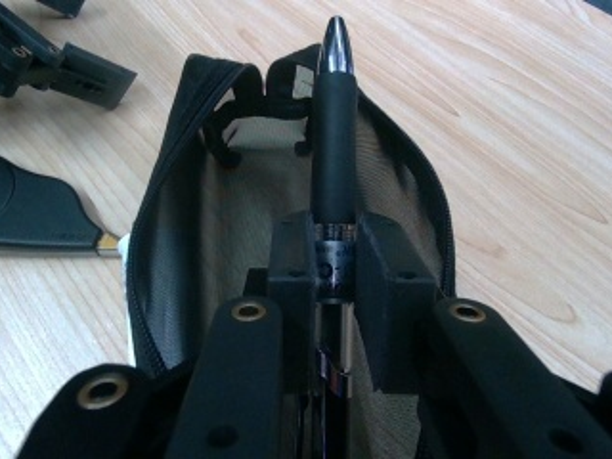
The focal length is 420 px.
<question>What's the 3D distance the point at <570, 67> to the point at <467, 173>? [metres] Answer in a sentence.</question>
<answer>Measured in 3D, the distance from the point at <570, 67> to the point at <467, 173> is 0.137 metres.</answer>
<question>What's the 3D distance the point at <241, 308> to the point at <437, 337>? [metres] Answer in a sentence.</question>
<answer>Measured in 3D, the distance from the point at <241, 308> to the point at <437, 337> is 0.034 metres.</answer>
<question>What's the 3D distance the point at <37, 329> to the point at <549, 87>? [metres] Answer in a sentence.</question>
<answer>Measured in 3D, the distance from the point at <37, 329> to the point at <549, 87> is 0.323 metres.</answer>
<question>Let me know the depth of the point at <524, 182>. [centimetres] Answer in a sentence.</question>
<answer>The distance from the camera to the point at <524, 182> is 23.2 centimetres.</answer>
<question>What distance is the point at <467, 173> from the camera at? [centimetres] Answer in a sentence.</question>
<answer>The z-distance from the camera to the point at <467, 173> is 23.2 centimetres.</answer>
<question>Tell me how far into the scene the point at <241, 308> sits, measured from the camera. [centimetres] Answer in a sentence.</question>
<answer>The point at <241, 308> lies at roughly 7.4 centimetres from the camera.</answer>
